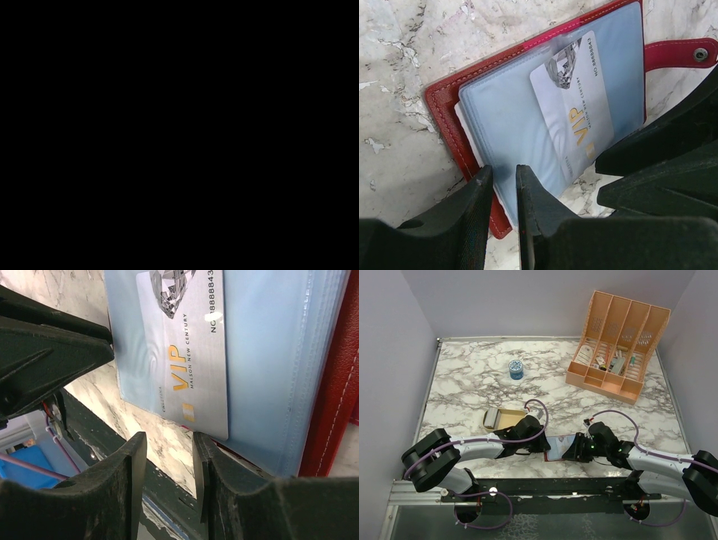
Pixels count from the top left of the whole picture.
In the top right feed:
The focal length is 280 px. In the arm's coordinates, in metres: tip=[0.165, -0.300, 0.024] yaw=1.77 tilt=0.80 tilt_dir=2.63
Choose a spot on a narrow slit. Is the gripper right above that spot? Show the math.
Narrow slit: at (503, 171)
Where the gripper would land: (498, 167)
Gap right in the picture ≈ 0.004 m
Gap up in the picture ≈ -0.003 m
Picture right, in the arm's axes = (cos(yaw), sin(yaw)) = (cos(1.77), sin(1.77)) = (-0.198, 0.980)
Picture up, in the arm's axes = (-sin(yaw), cos(yaw)) = (-0.980, -0.198)
Move = gap right · picture right + gap up · picture up = 0.004 · (-0.198, 0.980) + (-0.003) · (-0.980, -0.198) = (0.002, 0.005) m
Goal = tip + move = (0.165, -0.300) + (0.002, 0.005) = (0.167, -0.295) m
Length of the move = √(0.002² + 0.005²) = 0.005 m
Lined up (within 0.02 m)? 0.005 < 0.02, so yes
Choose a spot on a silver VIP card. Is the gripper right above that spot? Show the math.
Silver VIP card: at (571, 106)
Where the gripper would land: (498, 167)
Gap right in the picture ≈ 0.053 m
Gap up in the picture ≈ 0.028 m
Picture right, in the arm's axes = (cos(yaw), sin(yaw)) = (cos(1.77), sin(1.77)) = (-0.198, 0.980)
Picture up, in the arm's axes = (-sin(yaw), cos(yaw)) = (-0.980, -0.198)
Move = gap right · picture right + gap up · picture up = 0.053 · (-0.198, 0.980) + 0.028 · (-0.980, -0.198) = (-0.038, 0.046) m
Goal = tip + move = (0.165, -0.300) + (-0.038, 0.046) = (0.127, -0.254) m
Length of the move = √((-0.038)² + 0.046²) = 0.060 m
Lined up (within 0.02 m)? 0.060 ≥ 0.02, so no
